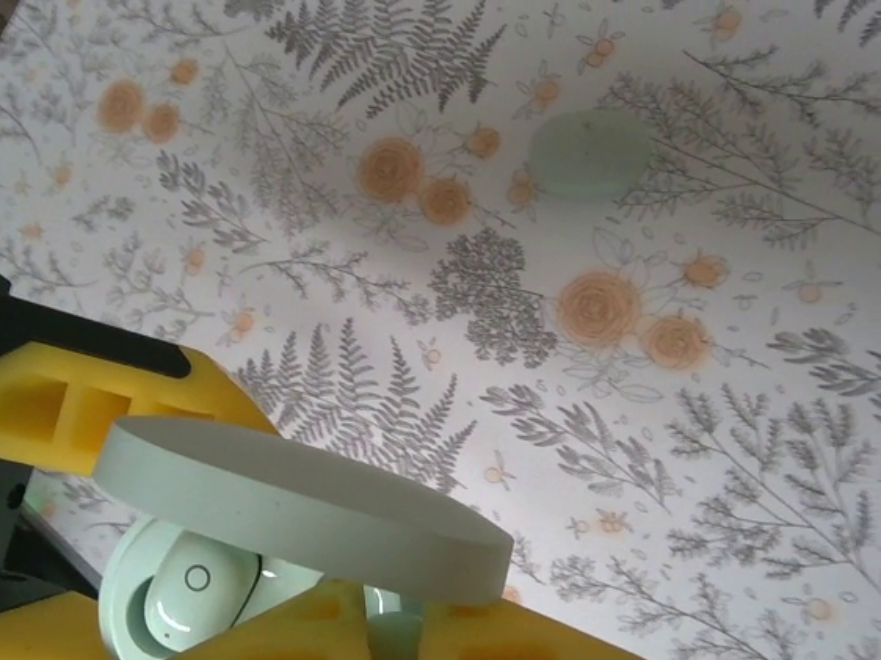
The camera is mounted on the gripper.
Which way does the case lid travel if it's shoved inward, toward the photo's middle, left or right?
right
If the image were cropped to keep only x >= width / 2, would the case lid be cut out?
yes
